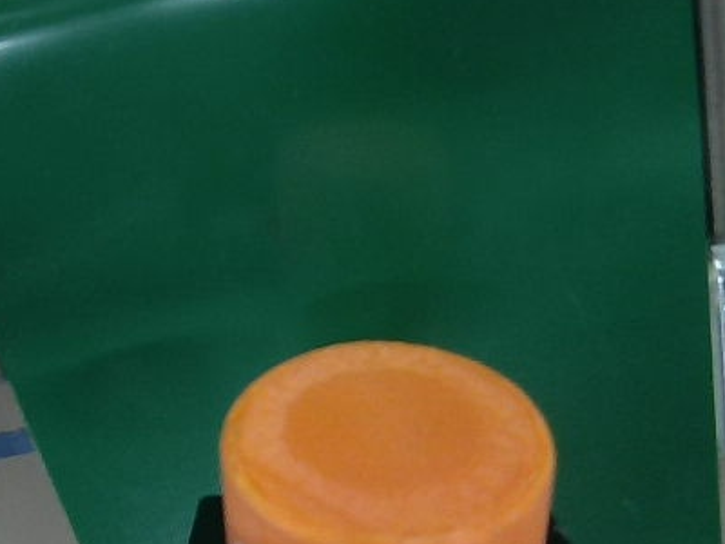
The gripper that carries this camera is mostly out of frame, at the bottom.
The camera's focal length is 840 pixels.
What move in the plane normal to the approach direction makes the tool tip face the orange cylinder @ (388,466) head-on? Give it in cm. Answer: 0.1 cm right and 2.7 cm up should do it.
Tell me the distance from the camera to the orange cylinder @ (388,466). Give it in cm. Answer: Around 12.6 cm.
